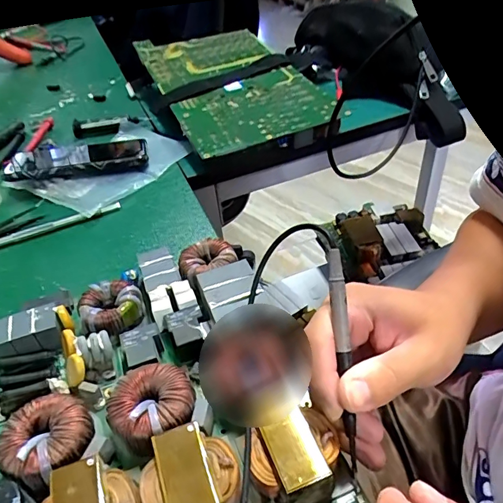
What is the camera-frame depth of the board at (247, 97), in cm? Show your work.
Opposite edges: (156, 94), (334, 94)
Physical size parallel to the image plane: about 26.3 cm
Size in the image = 334 - 156 = 178 px
Focal length: about 440 px
Distance from the camera = focal length * physical size / size in the image = 440 * 26.3 / 178 = 65.0 cm
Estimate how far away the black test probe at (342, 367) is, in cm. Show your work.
Opposite edges: (332, 247), (354, 473)
Physical size parallel to the image plane: about 12.4 cm
Size in the image = sqrt((354 - 332)^2 + (473 - 247)^2) = 227 px
Distance from the camera = focal length * physical size / size in the image = 440 * 12.4 / 227 = 24.0 cm
